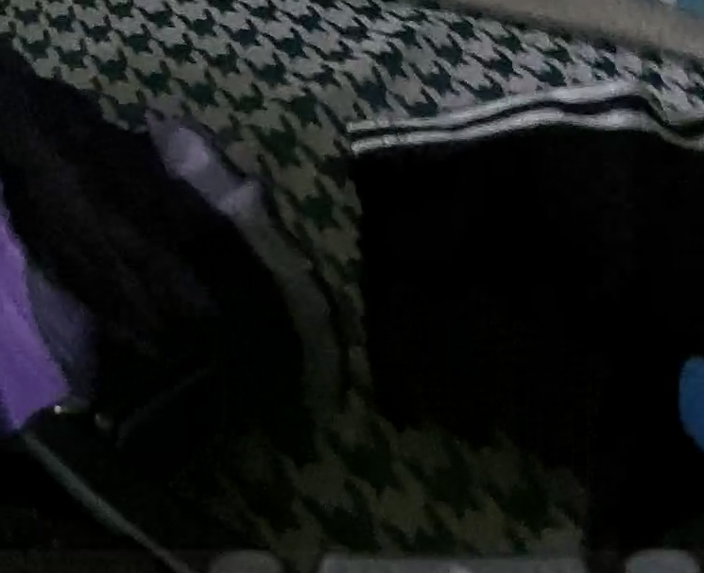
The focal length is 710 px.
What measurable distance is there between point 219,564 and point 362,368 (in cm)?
15.7

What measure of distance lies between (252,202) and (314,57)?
0.142 metres

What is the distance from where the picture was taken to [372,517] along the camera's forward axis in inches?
7.74

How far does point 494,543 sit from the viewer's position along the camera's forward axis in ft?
0.632

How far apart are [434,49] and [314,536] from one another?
217mm

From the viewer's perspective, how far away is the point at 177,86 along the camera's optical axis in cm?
29.2

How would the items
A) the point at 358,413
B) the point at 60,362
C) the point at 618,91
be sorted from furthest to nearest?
the point at 618,91 > the point at 358,413 > the point at 60,362

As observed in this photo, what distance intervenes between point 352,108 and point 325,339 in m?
0.122

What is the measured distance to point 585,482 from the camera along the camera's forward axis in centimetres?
20.1

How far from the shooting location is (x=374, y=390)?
219mm

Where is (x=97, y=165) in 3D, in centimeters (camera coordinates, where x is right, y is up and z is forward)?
(-7.5, 3.3, 19.6)

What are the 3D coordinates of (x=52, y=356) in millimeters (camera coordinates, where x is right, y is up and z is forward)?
(-60, -15, 133)

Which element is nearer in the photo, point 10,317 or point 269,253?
point 10,317

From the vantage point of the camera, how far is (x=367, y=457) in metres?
0.207

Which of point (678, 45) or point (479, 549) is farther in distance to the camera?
point (678, 45)

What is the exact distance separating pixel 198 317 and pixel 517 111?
15.1 cm

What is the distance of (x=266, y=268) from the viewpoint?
185 mm

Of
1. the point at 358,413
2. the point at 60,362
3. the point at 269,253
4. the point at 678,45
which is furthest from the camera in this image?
the point at 678,45

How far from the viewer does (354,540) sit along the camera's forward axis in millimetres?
192

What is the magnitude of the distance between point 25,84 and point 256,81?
0.115m

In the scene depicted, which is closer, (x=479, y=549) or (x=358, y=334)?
(x=479, y=549)

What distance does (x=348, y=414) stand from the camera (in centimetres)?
21.4

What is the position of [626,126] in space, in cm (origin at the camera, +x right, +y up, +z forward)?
(10.3, 5.9, 24.8)
